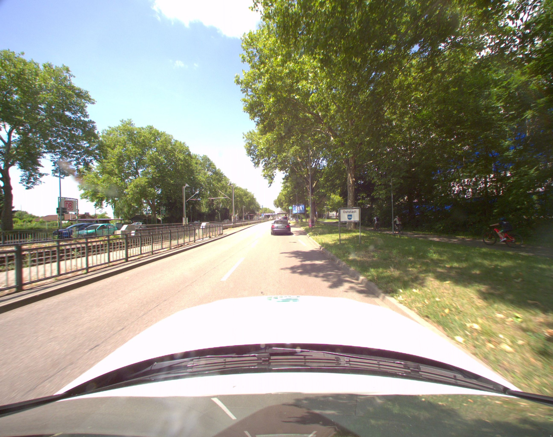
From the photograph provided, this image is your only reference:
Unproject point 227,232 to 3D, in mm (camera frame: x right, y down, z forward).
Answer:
(-5839, 1611, 22835)

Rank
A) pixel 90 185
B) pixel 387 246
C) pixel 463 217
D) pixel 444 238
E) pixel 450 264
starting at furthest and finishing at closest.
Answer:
pixel 90 185 > pixel 463 217 > pixel 444 238 > pixel 387 246 > pixel 450 264

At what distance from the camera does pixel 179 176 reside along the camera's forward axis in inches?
2007

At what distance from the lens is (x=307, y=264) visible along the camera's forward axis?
6984 mm

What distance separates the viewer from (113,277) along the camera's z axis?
5522mm

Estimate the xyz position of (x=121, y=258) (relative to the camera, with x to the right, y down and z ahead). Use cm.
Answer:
(-599, 153, 779)

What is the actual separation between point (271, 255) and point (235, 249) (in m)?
2.76

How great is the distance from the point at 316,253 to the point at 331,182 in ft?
63.2

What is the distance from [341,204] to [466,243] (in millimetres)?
37035

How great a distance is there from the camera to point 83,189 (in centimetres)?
4044

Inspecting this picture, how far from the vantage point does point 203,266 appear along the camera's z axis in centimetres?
681

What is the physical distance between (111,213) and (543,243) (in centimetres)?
7437

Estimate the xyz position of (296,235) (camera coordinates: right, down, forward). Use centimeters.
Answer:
(148, 163, 1875)

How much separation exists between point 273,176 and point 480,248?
25644 millimetres

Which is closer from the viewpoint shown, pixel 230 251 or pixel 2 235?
pixel 230 251

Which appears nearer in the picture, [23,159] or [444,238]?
[444,238]

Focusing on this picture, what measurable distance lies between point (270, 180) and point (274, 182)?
0.57 m

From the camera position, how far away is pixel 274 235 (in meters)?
18.9

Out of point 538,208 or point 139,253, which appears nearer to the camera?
point 139,253

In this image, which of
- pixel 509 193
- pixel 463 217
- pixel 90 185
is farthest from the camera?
pixel 90 185

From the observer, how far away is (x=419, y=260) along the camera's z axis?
5911 millimetres

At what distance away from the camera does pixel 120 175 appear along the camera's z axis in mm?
39465

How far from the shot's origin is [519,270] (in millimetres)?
4340
